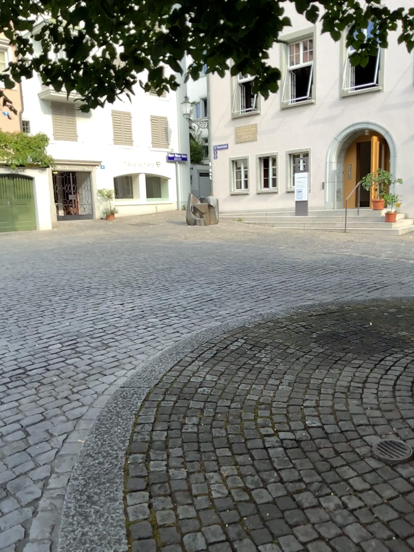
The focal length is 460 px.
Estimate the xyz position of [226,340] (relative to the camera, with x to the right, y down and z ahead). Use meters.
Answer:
(0.18, 0.63, 4.32)

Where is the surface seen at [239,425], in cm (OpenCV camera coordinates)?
(19, 91, 277)

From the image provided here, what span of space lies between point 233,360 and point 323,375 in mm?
758

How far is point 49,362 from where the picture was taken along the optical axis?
411 centimetres

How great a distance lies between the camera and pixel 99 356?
13.8ft

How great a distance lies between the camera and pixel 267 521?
1958 millimetres

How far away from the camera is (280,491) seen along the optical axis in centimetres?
215

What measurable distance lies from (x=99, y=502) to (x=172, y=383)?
4.35 feet

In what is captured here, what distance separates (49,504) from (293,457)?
1.25 m

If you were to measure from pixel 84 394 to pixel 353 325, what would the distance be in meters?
2.78

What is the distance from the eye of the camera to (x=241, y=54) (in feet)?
12.2

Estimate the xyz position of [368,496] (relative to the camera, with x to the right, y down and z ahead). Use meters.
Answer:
(0.74, 1.02, 2.11)

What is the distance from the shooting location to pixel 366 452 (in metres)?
2.44

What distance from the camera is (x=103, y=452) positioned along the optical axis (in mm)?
2451

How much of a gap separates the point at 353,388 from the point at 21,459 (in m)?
2.19

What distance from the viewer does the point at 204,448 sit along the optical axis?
252 cm

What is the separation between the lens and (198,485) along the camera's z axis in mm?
2203
